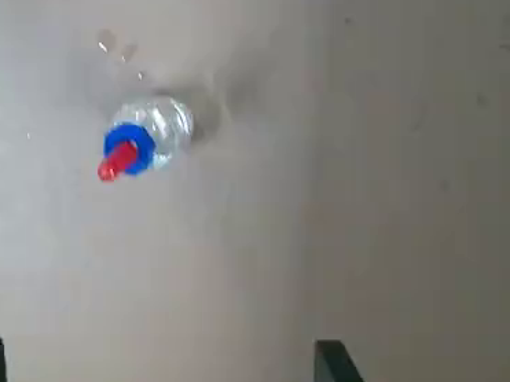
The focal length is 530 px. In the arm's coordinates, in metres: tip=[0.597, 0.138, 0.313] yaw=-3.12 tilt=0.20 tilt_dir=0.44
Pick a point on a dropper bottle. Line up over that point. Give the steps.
Dropper bottle: pixel (142, 140)
Where the gripper would land: (250, 153)
Offset right in the image ≈ -0.064 m
Offset up in the image ≈ 0.026 m
Image right, in the arm's axes = (cos(yaw), sin(yaw)) = (cos(-3.12), sin(-3.12)) = (-1.000, -0.022)
Image up, in the arm's axes = (-sin(yaw), cos(yaw)) = (0.022, -1.000)
Move = offset right × image right + offset up × image up = -0.064 × (-1.000, -0.022) + 0.026 × (0.022, -1.000) = (0.065, -0.025) m
Target = tip + move = (0.597, 0.138) + (0.065, -0.025) = (0.662, 0.113) m
Length of the move = √(0.065² + (-0.025)²) = 0.070 m
Already lined up (within 0.02 m)? 0.070 ≥ 0.02, so no
